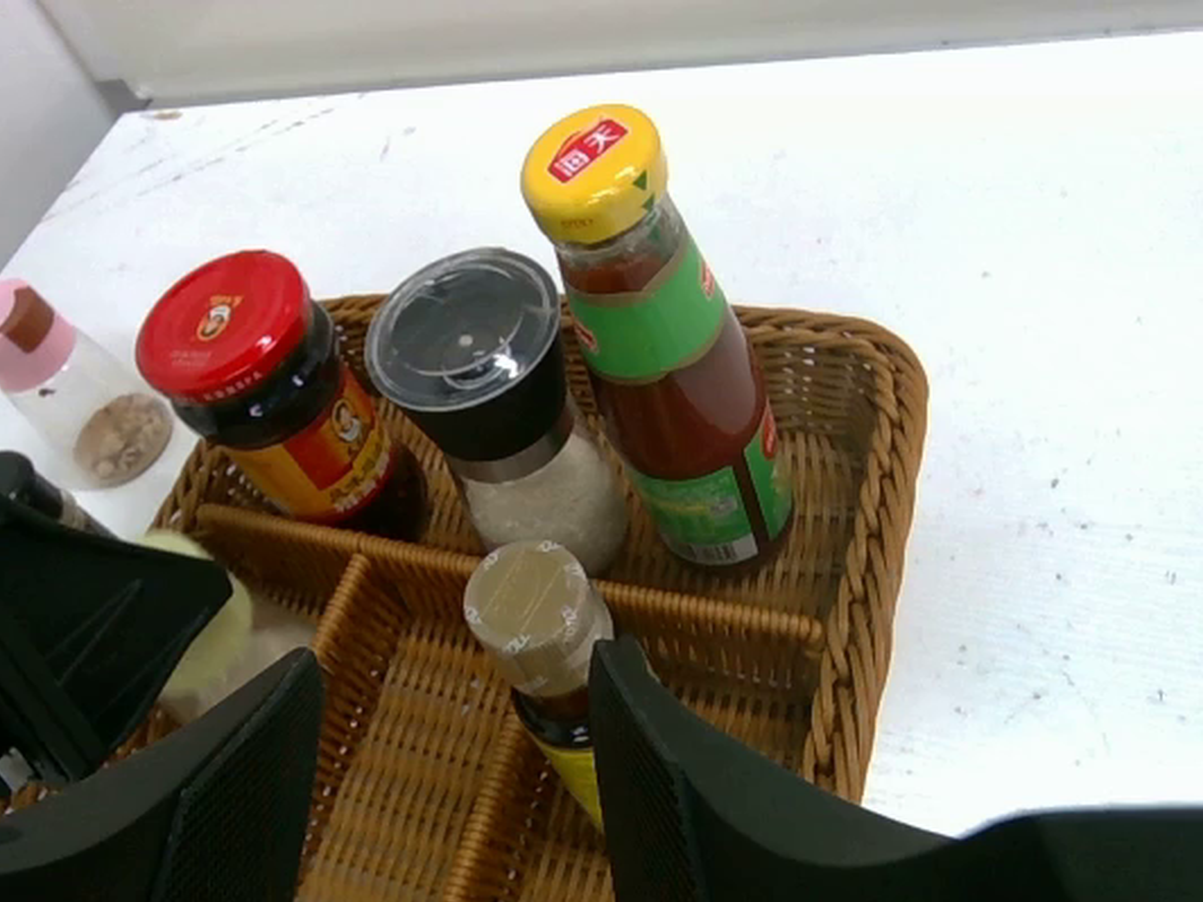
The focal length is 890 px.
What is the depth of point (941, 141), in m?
0.436
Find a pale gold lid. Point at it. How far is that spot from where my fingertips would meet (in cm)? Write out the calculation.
Where the fingertips would meet: pixel (453, 665), depth ≈ 14.9 cm
Pale gold lid: pixel (537, 616), depth ≈ 19.0 cm
Ahead = object depth − fingertip depth = 19.0 − 14.9 = 4.1 cm
Right of the fingertips ≈ 1.6 cm
Down from the fingertips ≈ -0.5 cm
Distance = √(ahead² + right² + down²) = √(4.1² + 1.6² + (-0.5)²) = 4.4 cm
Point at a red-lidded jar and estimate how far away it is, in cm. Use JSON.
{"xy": [236, 344], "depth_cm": 29.7}
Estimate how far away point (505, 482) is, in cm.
30.6
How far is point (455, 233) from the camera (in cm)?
51.6
